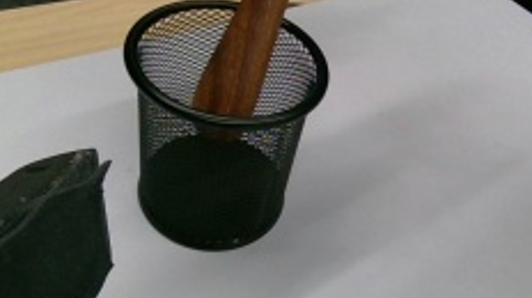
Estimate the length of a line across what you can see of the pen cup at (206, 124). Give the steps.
Real span ≈ 7.1 cm
Opposite edges: (141, 124), (301, 124)
Span in the image = 301 - 141 = 160 px
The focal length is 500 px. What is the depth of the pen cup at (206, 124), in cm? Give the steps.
Depth = focal length * real span / span in the image = 500 * 7.1 / 160 = 22.2 cm
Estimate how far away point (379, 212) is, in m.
0.311
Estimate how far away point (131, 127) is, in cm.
31.1
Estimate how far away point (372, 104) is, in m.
0.381
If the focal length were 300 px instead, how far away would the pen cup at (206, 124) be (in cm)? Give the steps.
Depth = focal length * real span / span in the image = 300 * 7.1 / 160 = 13.3 cm
